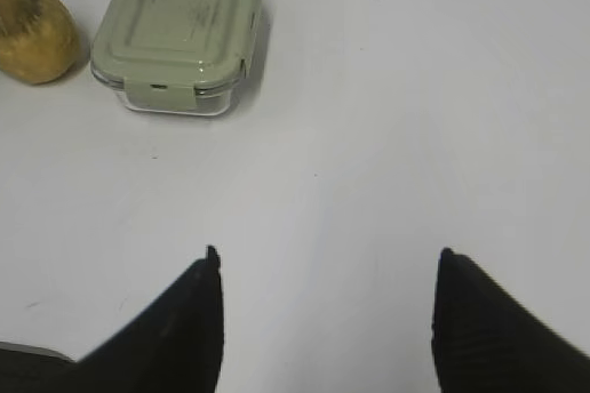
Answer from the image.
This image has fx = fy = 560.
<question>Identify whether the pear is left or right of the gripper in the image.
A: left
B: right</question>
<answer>A</answer>
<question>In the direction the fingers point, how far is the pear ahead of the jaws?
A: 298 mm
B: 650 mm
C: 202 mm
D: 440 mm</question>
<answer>A</answer>
